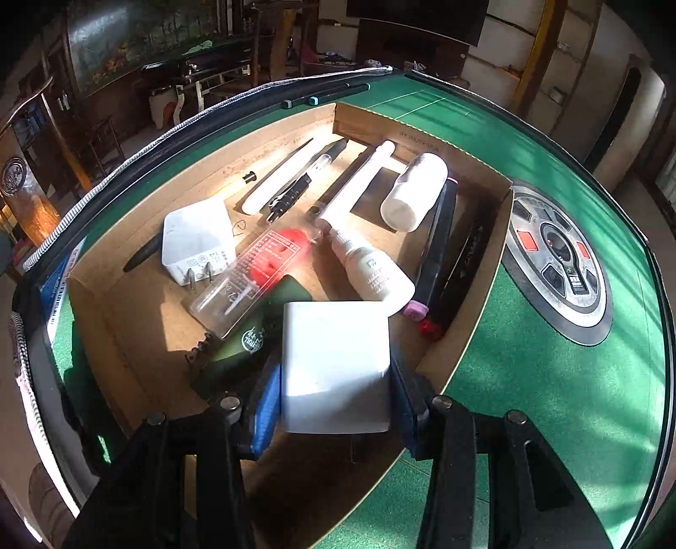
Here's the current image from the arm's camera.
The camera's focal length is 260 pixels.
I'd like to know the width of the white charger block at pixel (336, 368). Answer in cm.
Somewhere near 4.3 centimeters.
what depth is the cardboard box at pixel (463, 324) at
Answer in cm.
It's about 12.1 centimeters away.
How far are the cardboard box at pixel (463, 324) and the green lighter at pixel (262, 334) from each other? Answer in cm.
Just about 10.2 centimeters.
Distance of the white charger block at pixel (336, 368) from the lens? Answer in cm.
I'd say 10.1 centimeters.
